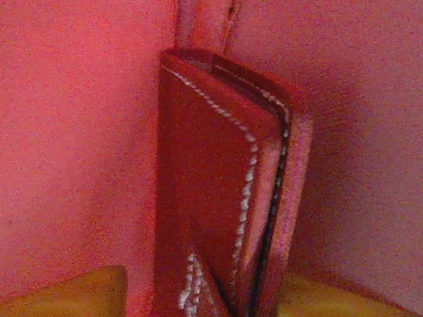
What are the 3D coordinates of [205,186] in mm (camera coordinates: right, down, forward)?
(-1, 6, 75)

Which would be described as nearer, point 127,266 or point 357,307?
point 357,307

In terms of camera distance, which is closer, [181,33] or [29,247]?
[29,247]

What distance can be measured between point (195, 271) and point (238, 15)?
2.51 inches

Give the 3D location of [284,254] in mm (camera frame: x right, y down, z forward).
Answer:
(13, 17, 66)

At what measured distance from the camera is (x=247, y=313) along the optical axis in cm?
6.9

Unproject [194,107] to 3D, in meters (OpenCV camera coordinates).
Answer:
(-0.004, -0.011, 0.077)

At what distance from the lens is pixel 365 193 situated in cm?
7.6

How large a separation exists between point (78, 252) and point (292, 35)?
7.2 centimetres

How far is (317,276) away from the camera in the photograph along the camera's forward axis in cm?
8.8

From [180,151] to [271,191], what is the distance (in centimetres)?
3.0

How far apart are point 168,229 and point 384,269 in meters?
0.051

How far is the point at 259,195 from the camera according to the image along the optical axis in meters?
0.061

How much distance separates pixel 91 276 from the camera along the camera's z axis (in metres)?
0.082

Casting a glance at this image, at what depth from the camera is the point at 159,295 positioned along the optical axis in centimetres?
10.4

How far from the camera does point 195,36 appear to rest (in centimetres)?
9.6

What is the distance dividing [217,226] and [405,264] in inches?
1.48

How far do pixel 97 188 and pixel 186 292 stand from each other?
0.106 feet

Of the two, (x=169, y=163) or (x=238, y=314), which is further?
(x=169, y=163)

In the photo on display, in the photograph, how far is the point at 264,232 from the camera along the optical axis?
65mm

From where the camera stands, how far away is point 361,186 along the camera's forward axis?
2.99 inches
